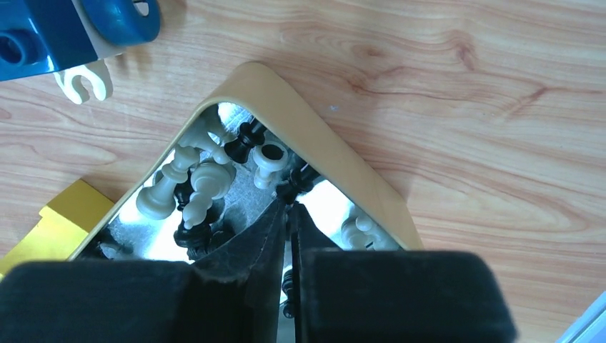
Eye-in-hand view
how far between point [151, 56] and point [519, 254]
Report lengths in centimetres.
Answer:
22.0 cm
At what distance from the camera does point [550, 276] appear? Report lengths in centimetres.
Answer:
18.3 cm
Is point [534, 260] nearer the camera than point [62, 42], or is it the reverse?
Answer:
point [62, 42]
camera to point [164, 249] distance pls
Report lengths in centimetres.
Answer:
18.6 cm
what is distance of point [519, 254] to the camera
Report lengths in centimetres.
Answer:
17.6 cm
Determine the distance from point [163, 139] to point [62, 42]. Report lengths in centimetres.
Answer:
6.5 cm
